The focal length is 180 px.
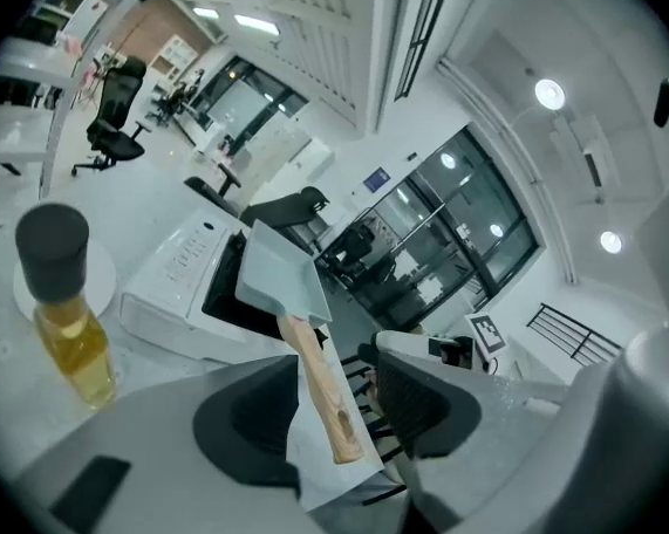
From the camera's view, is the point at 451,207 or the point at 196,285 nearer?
the point at 196,285

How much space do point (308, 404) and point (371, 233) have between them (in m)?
2.594

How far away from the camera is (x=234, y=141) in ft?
10.618

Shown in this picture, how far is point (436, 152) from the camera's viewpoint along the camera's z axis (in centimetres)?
303.9

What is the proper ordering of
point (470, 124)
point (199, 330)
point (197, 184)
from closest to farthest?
point (199, 330)
point (197, 184)
point (470, 124)

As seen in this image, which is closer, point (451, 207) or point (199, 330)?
point (199, 330)

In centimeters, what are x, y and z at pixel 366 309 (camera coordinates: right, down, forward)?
(68.8, 93.8, 378.0)

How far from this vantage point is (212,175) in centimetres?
279.6

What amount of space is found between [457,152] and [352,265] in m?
3.448

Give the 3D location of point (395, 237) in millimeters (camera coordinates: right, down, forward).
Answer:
(1201, -592, 3363)

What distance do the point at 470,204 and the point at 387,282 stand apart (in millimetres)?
2604

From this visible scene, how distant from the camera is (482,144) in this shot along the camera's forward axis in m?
2.793

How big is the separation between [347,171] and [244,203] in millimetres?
1958

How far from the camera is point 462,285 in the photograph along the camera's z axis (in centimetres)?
353.5

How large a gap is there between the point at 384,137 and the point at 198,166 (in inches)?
140.34

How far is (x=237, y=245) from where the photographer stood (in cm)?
34.4

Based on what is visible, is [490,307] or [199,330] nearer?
[199,330]

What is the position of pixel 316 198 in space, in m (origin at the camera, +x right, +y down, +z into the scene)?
(-0.131, -0.508, 1.261)

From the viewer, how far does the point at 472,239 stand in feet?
11.103

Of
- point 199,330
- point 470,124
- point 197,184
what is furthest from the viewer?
point 470,124

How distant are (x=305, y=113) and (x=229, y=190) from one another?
2.111 metres

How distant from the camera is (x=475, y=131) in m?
2.686

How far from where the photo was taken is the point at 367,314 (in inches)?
147.03
